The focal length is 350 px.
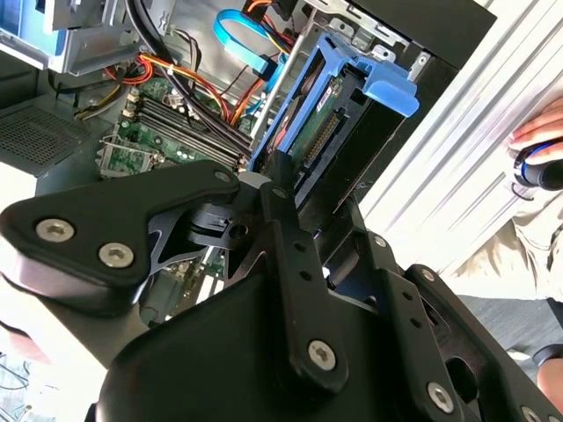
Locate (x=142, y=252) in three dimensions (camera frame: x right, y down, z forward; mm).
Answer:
(-29, 9, 72)

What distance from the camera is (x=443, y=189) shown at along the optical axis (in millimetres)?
467

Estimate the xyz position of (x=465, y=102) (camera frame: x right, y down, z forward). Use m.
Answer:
(0.219, -0.126, 0.408)

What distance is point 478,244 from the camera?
509 millimetres

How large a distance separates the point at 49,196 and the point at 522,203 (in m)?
0.548

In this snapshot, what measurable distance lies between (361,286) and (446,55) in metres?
0.191

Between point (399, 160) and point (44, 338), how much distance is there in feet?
1.445

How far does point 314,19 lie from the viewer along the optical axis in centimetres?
25.2

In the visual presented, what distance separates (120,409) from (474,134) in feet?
1.559

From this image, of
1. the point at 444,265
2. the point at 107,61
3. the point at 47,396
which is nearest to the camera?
the point at 107,61

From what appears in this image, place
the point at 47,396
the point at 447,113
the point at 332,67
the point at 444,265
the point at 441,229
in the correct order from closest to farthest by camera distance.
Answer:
the point at 332,67 → the point at 447,113 → the point at 441,229 → the point at 444,265 → the point at 47,396

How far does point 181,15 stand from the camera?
0.379 metres

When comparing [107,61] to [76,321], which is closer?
[76,321]

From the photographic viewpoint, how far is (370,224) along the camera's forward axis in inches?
19.76

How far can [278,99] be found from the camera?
0.273m

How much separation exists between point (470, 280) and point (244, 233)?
79.9 cm

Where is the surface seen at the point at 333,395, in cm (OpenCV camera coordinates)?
(0.9, 3.3, 6.0)

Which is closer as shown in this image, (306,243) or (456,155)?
(306,243)

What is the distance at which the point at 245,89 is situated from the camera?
16.46 inches

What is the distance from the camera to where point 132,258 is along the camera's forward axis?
6.9cm

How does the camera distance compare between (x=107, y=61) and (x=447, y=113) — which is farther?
(x=447, y=113)

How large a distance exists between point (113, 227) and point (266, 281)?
36 mm

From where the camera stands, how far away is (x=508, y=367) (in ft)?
0.289
